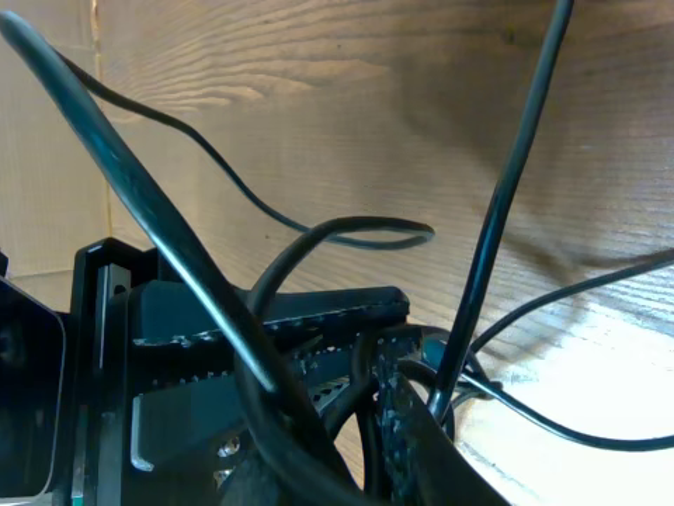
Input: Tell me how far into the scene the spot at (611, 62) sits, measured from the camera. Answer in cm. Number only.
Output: 21.2
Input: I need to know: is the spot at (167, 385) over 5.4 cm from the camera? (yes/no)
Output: Yes
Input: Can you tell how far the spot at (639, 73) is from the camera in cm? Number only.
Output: 20.5
